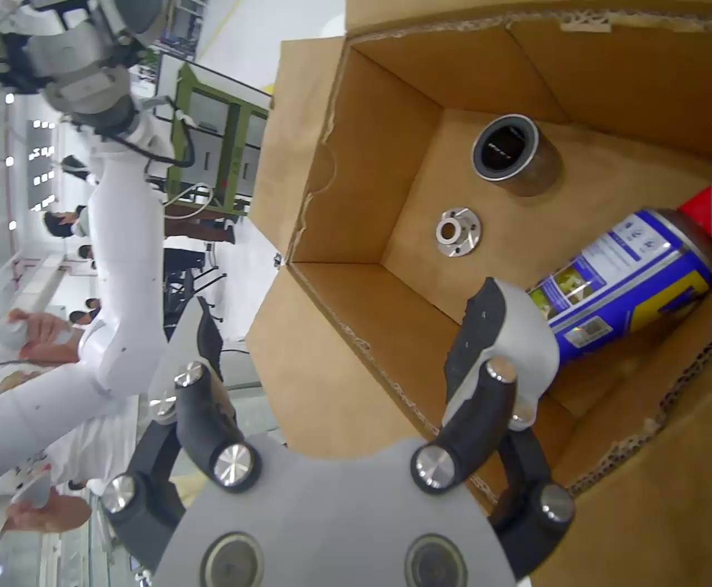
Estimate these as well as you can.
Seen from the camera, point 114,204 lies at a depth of 12.1 in.
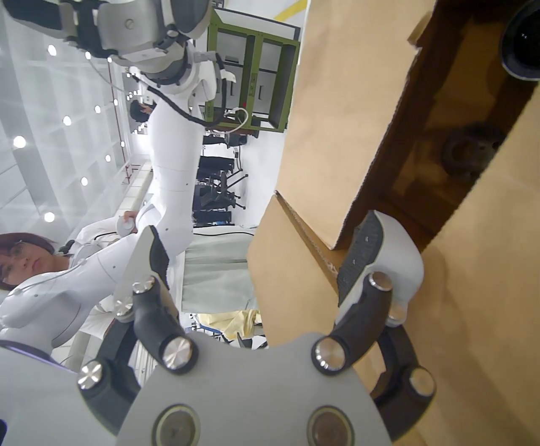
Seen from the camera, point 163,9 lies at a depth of 5.7 in.
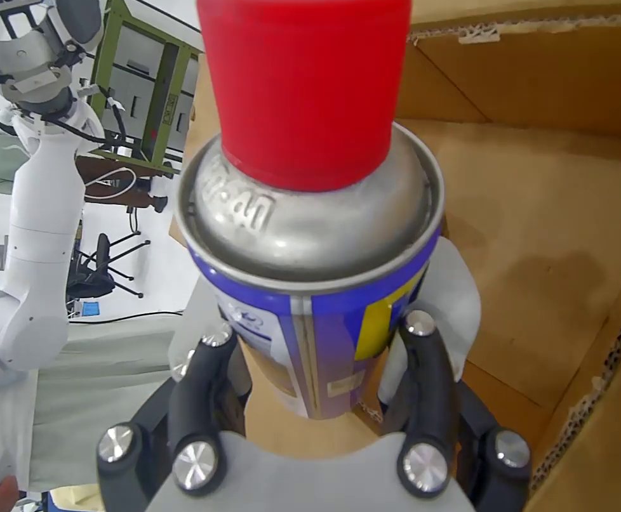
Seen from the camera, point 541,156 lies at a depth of 9.5 in.
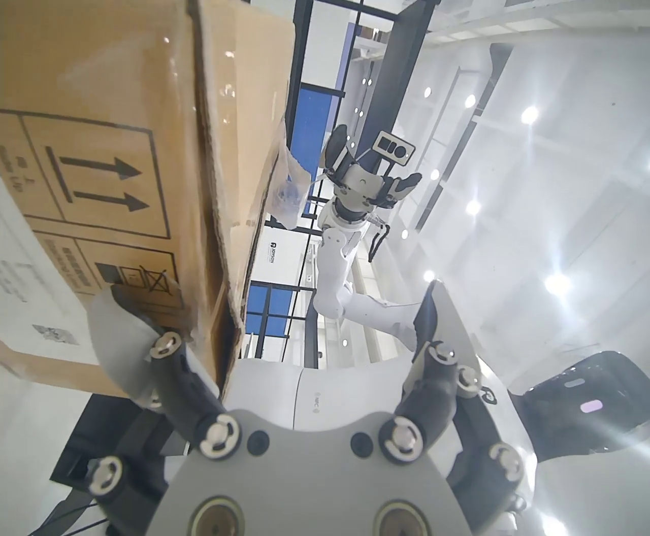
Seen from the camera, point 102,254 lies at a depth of 3.3 in.
